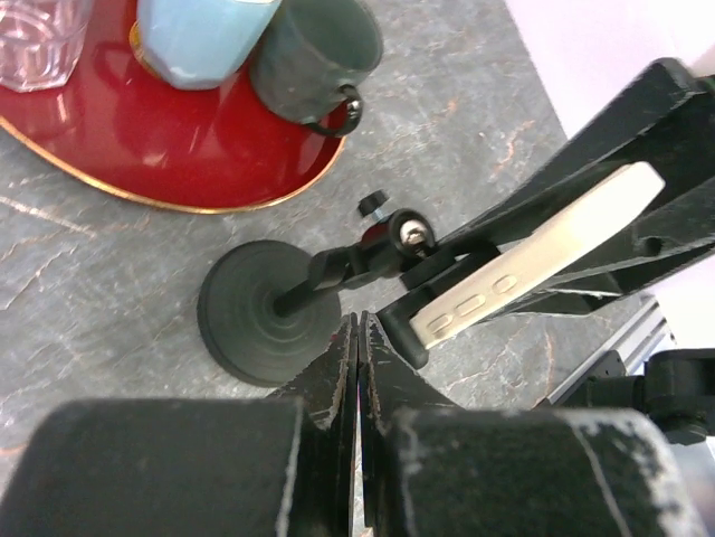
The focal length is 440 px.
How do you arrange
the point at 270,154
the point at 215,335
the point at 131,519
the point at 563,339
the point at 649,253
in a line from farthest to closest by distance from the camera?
the point at 563,339, the point at 270,154, the point at 215,335, the point at 649,253, the point at 131,519

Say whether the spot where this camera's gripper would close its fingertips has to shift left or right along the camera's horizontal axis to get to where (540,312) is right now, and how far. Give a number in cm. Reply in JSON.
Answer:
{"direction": "right", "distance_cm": 8.7}

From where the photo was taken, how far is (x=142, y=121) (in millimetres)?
320

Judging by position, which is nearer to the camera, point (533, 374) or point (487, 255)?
point (487, 255)

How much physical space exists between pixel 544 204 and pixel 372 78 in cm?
35.2

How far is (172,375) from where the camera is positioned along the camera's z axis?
287 millimetres

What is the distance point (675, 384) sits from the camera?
0.432m

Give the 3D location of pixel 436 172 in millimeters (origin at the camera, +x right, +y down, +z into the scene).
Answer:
(83, -111, 500)

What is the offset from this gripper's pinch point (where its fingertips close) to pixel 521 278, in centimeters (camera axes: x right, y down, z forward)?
(4.8, -1.6, -2.2)

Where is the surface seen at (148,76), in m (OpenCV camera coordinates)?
(-0.166, -0.148, 0.332)

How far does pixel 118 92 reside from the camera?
0.317 meters

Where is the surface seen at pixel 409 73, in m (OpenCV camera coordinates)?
(0.055, -0.236, 0.524)

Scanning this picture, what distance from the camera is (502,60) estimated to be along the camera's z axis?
0.667 meters

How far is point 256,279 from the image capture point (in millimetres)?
327

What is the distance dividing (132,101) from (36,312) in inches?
6.49

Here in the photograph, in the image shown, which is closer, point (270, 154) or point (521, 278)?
point (521, 278)

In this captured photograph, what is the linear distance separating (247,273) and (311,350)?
2.97 inches

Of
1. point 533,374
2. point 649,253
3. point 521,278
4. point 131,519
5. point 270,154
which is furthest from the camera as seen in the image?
point 533,374

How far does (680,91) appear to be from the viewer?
16.3 centimetres

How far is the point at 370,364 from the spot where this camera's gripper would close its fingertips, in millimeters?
49

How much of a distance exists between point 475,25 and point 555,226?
2.125ft

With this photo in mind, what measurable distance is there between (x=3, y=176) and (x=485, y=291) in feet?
0.971

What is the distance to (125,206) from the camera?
30.0 centimetres

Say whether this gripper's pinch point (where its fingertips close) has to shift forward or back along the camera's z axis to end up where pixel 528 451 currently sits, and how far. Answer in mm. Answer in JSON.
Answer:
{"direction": "back", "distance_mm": 117}

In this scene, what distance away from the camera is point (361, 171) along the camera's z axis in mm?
434

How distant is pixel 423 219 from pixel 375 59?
213 mm
